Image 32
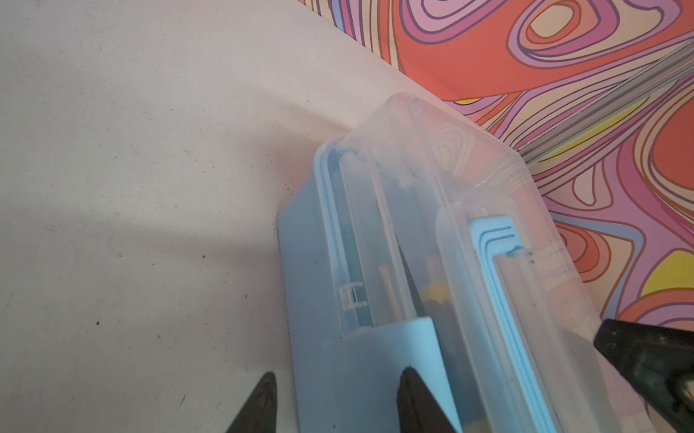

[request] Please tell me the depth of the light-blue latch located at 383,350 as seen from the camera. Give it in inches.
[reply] 4.2 in
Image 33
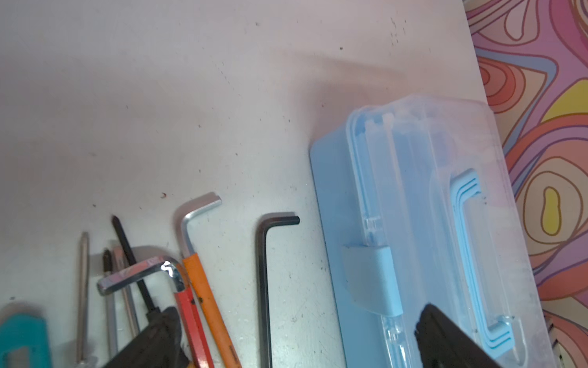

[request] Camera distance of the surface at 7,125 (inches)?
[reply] 6.4 in
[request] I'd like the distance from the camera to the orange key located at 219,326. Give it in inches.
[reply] 8.0 in
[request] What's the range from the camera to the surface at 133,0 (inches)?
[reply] 8.4 in
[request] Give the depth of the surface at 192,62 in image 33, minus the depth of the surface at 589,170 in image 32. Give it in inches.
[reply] -17.1 in
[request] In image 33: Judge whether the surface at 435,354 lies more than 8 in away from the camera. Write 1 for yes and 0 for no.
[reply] 0
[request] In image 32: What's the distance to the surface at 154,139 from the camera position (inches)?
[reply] 7.7 in
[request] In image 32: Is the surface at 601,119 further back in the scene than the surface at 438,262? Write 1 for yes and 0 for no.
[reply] 1
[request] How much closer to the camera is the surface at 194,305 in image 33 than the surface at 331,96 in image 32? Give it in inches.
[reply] 5.6 in
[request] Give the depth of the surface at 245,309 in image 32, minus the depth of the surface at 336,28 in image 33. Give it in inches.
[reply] -6.2 in
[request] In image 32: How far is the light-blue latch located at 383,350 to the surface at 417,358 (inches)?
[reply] 0.5 in
